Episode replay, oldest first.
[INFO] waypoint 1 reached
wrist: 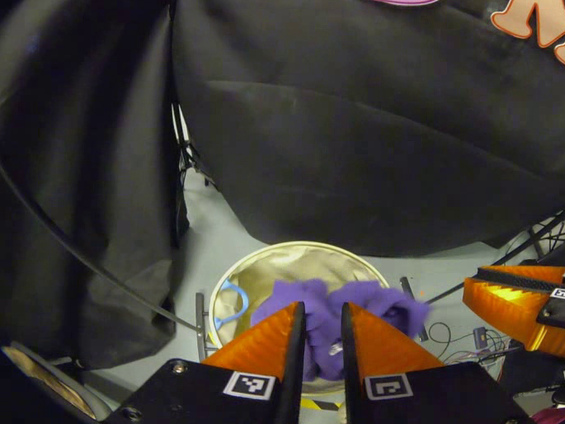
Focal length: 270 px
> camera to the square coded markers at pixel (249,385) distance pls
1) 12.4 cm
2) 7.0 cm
2
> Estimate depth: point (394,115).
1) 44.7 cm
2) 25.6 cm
1
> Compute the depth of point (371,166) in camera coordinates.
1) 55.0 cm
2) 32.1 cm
1
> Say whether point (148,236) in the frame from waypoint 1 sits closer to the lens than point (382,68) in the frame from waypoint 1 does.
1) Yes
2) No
2
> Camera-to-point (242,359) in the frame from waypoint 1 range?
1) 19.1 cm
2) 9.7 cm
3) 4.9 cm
2
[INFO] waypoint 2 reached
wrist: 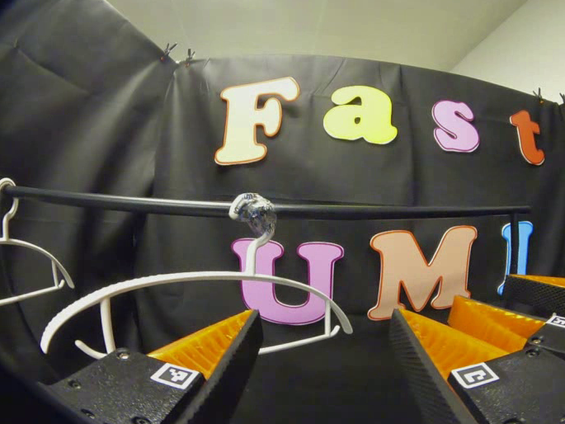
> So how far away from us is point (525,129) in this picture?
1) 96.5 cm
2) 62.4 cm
2
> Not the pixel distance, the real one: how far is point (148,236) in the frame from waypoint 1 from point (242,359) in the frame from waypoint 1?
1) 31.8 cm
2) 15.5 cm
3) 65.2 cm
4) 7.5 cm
3
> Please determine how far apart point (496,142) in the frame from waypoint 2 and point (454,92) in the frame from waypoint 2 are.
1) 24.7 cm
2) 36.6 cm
1
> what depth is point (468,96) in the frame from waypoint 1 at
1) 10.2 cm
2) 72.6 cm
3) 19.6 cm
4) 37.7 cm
4
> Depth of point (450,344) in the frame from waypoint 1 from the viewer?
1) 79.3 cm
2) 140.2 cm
1
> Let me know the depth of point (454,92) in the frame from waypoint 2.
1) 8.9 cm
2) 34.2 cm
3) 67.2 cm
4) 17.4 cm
3
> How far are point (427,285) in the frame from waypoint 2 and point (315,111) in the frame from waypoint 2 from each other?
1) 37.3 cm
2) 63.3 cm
2
